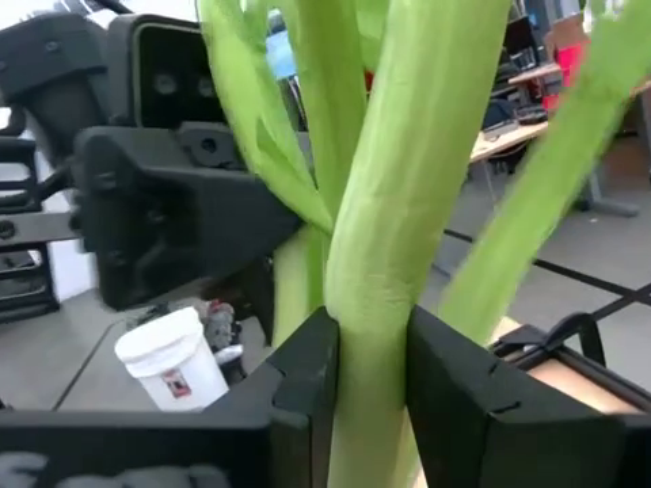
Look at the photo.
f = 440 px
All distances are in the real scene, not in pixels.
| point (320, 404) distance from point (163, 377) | 7.8 ft |
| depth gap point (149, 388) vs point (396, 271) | 7.1 ft |
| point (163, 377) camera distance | 7.2 ft |
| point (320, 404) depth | 0.2 ft |
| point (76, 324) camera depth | 16.1 ft |
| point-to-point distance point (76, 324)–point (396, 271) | 18.6 ft |
